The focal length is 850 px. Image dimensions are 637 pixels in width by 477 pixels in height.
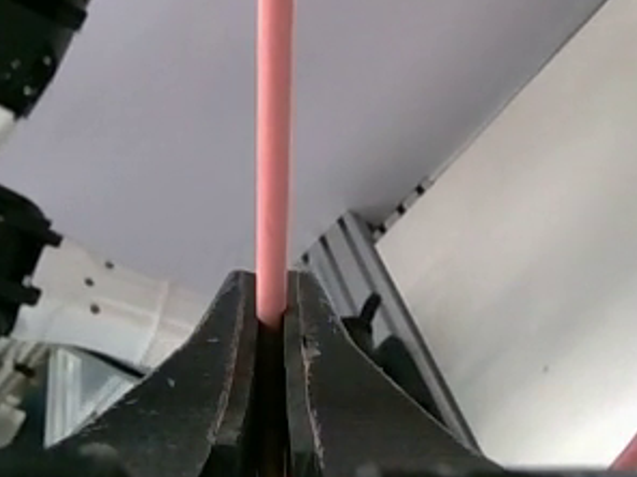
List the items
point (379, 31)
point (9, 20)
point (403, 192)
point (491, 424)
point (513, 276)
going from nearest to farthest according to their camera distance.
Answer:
point (9, 20)
point (491, 424)
point (513, 276)
point (379, 31)
point (403, 192)

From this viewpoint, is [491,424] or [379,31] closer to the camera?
[491,424]

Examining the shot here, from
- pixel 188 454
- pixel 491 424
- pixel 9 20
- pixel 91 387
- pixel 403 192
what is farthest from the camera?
pixel 91 387

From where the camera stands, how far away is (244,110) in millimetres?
853

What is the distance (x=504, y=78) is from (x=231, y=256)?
35.7cm

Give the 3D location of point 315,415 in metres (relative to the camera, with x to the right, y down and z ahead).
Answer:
(0.000, 0.017, 0.084)

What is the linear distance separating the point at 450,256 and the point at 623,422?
0.249 meters

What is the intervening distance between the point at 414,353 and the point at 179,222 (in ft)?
1.005

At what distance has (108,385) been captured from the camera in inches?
45.23

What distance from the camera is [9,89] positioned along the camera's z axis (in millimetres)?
385

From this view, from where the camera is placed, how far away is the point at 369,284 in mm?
846

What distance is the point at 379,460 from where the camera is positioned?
0.072 meters

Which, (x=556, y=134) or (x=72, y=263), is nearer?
(x=72, y=263)

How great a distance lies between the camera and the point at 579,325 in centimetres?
63.9

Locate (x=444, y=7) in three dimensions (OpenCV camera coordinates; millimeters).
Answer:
(127, -234, 840)

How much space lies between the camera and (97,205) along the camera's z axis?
2.873 feet

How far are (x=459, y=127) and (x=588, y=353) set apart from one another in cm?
36.5

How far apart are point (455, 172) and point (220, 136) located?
24.1 centimetres

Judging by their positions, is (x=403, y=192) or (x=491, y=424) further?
(x=403, y=192)

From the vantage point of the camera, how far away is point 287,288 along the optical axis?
12.7 centimetres

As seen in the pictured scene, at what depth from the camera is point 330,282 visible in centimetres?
90.3

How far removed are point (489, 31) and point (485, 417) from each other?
1.339 feet

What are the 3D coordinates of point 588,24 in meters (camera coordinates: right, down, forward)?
(0.258, -0.205, 0.797)
